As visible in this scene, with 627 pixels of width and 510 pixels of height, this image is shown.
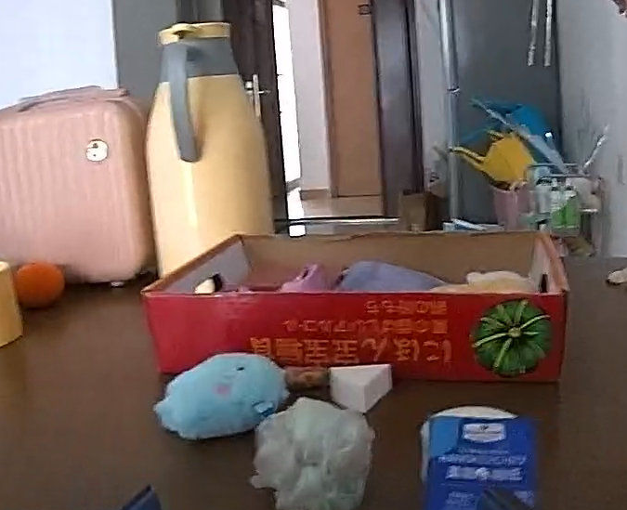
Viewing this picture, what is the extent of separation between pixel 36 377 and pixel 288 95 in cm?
501.2

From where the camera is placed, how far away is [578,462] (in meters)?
0.38

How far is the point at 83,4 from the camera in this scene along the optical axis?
294.0 cm

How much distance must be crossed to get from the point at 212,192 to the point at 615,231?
170.3cm

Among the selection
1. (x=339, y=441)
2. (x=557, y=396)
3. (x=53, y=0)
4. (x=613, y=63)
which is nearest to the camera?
(x=339, y=441)

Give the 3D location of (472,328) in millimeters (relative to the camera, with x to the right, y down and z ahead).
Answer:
(115, 52, 490)

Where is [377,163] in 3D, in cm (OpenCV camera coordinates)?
(49.7, -71.3, 537.0)

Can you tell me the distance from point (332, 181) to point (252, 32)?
140.4 cm

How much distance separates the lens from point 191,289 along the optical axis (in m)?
0.62

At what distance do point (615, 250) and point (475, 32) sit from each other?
4.897 feet

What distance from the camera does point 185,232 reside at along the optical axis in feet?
2.54

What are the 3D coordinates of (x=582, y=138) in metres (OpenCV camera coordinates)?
(1.061, -0.479, 2.582)

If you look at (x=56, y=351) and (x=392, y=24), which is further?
(x=392, y=24)

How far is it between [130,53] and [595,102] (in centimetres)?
209.0

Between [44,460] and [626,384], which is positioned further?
[626,384]

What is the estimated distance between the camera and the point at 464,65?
3.19 metres

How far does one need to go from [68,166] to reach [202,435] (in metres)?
0.51

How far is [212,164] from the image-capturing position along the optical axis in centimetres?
75.2

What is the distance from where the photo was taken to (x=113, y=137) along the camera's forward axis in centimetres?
80.9

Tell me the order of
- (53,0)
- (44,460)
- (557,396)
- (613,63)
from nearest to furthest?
1. (44,460)
2. (557,396)
3. (613,63)
4. (53,0)

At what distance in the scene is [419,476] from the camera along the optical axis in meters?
0.38

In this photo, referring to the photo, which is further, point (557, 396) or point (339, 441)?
point (557, 396)

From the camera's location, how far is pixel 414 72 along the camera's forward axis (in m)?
4.83
